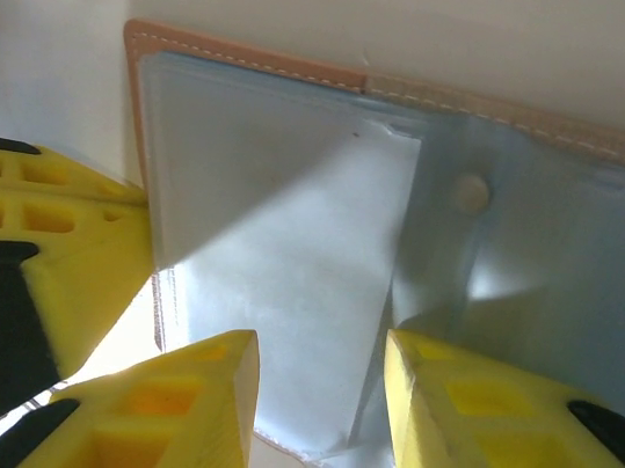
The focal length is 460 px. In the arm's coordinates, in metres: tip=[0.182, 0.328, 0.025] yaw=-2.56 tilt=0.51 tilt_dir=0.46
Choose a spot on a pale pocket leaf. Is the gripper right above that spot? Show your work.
Pale pocket leaf: pixel (283, 260)
Spot straight below the gripper: (341, 328)
Offset right in the picture ≈ -0.015 m
Offset up in the picture ≈ 0.014 m
Picture right, in the arm's axes = (cos(yaw), sin(yaw)) = (cos(-2.56), sin(-2.56)) = (-0.836, -0.549)
Picture up, in the arm's axes = (-sin(yaw), cos(yaw)) = (0.549, -0.836)
Move = offset right × picture right + offset up × picture up = -0.015 × (-0.836, -0.549) + 0.014 × (0.549, -0.836) = (0.020, -0.003) m
New position = tip + move = (0.182, 0.328) + (0.020, -0.003) = (0.202, 0.325) m
Distance to move = √(0.020² + (-0.003)²) = 0.02022 m
Lined up (within 0.02 m)? 0.02022 ≥ 0.02, so no
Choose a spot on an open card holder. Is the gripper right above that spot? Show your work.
Open card holder: pixel (238, 57)
Spot straight below the gripper: (341, 328)
Offset right in the picture ≈ -0.026 m
Offset up in the picture ≈ 0.057 m
Picture right, in the arm's axes = (cos(yaw), sin(yaw)) = (cos(-2.56), sin(-2.56)) = (-0.836, -0.549)
Picture up, in the arm's axes = (-sin(yaw), cos(yaw)) = (0.549, -0.836)
Move = offset right × picture right + offset up × picture up = -0.026 × (-0.836, -0.549) + 0.057 × (0.549, -0.836) = (0.053, -0.033) m
New position = tip + move = (0.182, 0.328) + (0.053, -0.033) = (0.235, 0.295) m
Distance to move = √(0.053² + (-0.033)²) = 0.062 m
Lined up (within 0.02 m)? 0.062 ≥ 0.02, so no
